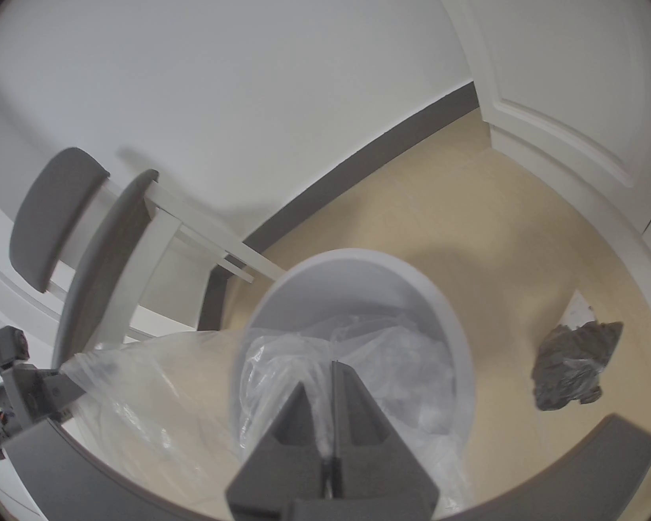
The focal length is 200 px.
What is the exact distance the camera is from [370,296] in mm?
204

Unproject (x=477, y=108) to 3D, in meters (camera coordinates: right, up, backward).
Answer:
(0.495, 0.497, -0.471)

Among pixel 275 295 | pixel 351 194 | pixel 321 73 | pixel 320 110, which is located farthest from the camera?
pixel 351 194

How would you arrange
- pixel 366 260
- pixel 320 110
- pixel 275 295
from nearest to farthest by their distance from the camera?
1. pixel 366 260
2. pixel 275 295
3. pixel 320 110

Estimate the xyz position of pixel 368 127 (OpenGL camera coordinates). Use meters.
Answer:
(0.123, 0.385, -0.524)

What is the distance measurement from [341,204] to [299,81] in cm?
37.8

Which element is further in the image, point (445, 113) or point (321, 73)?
point (445, 113)

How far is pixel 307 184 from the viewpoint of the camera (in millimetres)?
637

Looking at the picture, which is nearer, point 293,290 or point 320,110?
point 293,290

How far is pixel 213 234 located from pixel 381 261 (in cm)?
26.7

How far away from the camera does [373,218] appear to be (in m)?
0.531

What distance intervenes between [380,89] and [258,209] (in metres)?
0.529

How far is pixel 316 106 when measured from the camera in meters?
0.467

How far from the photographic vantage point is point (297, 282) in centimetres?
21.9

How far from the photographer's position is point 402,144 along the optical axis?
566 mm

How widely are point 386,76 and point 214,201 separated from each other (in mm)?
642

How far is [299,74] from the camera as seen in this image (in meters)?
0.399

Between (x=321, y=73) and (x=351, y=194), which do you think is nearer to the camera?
(x=321, y=73)

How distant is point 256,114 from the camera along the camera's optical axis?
456mm

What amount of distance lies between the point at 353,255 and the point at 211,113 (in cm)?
56.3

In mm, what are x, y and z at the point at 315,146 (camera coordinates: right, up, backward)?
(-31, 332, -548)

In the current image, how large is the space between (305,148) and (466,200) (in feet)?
1.466

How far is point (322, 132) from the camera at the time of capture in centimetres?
52.1
